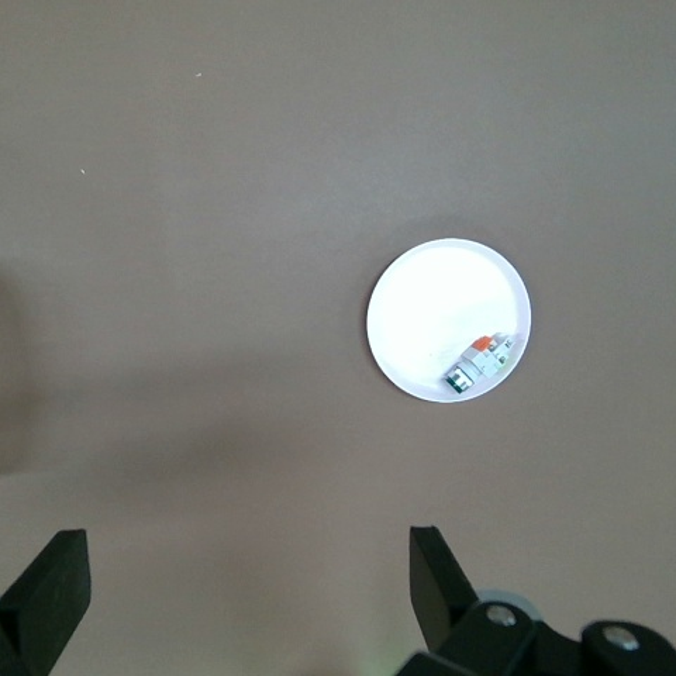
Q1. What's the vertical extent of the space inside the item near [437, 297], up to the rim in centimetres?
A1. 1.0 cm

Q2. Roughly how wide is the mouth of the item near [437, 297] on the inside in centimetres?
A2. 16.6 cm

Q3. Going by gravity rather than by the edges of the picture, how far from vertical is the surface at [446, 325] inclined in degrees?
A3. 89 deg

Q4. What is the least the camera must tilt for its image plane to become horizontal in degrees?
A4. 9 deg

